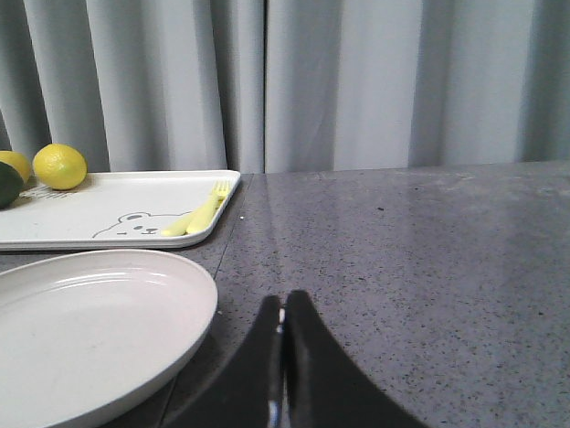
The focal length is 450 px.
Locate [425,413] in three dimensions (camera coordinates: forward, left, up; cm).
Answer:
(23.6, -7.2, -10.2)

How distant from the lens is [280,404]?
6.8 cm

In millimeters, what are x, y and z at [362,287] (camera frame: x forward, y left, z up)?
(361, -62, -59)

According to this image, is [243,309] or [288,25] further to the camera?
[288,25]

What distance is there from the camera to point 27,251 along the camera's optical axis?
18.07 inches

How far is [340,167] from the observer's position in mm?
736

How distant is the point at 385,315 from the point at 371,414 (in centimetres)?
26.7

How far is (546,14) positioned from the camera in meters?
0.648

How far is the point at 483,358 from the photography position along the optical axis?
274mm

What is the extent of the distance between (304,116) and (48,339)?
49.9 centimetres

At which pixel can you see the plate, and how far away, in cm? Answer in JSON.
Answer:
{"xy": [76, 335], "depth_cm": 31.2}

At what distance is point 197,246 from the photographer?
45.2 cm

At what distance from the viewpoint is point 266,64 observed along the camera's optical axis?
2.207 ft

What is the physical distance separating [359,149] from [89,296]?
487 mm

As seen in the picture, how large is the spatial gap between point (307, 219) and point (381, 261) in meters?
0.130

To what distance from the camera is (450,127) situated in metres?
0.718

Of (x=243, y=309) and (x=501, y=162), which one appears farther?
(x=501, y=162)

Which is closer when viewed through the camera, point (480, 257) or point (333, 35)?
point (480, 257)
